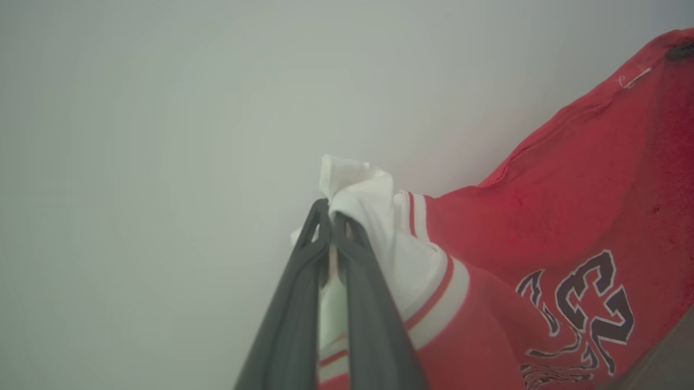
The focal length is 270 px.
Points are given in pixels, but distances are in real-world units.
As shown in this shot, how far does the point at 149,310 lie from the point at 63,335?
0.280 feet

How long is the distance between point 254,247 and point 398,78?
0.705 feet

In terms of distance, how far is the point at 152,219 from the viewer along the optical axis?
23.3cm

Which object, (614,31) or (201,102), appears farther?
(614,31)

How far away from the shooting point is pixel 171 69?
225mm

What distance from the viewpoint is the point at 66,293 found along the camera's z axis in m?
0.23

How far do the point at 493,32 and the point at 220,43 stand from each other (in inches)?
10.94

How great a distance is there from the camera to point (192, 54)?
0.23 m

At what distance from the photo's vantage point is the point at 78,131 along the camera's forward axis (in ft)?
0.72

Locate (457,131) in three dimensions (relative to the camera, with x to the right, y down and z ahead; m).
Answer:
(0.112, -0.057, 0.272)

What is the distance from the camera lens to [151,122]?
22.4 centimetres

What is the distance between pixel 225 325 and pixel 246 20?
11.57 inches

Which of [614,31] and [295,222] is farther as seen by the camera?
[614,31]

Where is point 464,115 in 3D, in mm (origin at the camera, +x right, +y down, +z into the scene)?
(120, -75, 272)

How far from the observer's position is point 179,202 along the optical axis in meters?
0.23

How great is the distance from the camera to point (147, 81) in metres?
0.22

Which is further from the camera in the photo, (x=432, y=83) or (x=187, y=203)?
(x=432, y=83)
